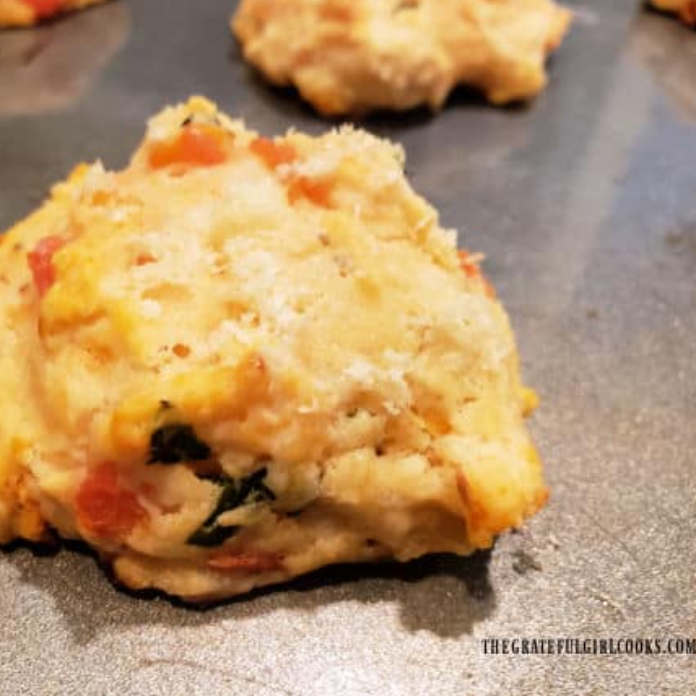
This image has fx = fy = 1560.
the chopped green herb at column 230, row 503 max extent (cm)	1
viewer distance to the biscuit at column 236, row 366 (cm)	16
